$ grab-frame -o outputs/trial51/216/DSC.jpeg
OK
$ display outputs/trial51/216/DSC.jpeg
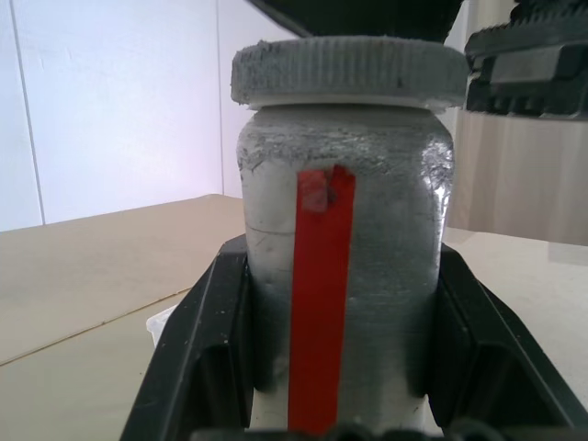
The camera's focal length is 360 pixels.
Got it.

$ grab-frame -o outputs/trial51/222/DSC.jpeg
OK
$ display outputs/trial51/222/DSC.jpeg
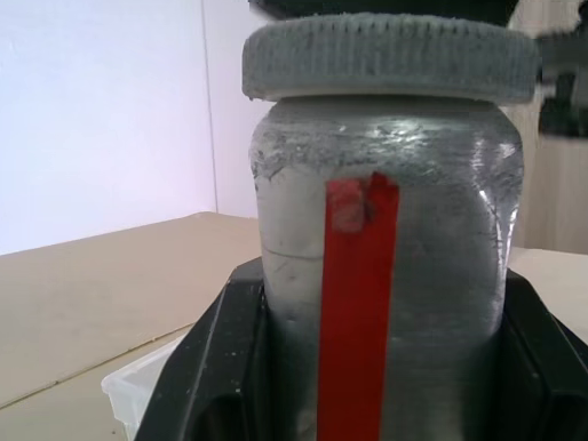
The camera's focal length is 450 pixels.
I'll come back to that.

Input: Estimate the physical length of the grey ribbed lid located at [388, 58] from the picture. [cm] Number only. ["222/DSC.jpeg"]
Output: 4.2
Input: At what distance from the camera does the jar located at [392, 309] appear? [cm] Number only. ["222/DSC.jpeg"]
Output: 6.2
